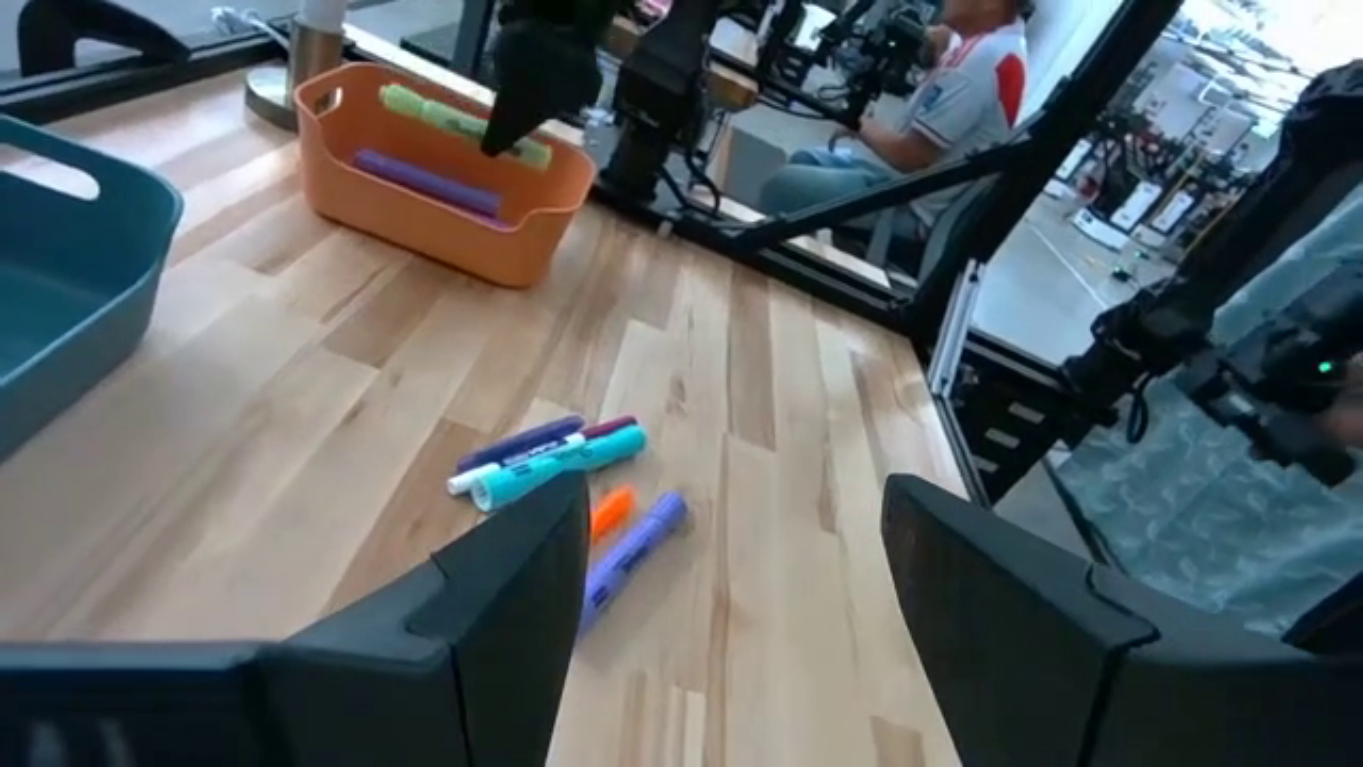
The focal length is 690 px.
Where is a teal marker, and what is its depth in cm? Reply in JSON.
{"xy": [495, 482], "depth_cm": 36.1}
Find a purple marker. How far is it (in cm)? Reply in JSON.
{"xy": [612, 572], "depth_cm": 34.9}
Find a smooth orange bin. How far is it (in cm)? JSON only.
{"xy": [503, 254], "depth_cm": 50.7}
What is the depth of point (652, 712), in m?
0.315
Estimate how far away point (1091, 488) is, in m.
2.703
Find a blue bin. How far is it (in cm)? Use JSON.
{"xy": [81, 246], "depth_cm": 34.5}
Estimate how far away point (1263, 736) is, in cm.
4.6
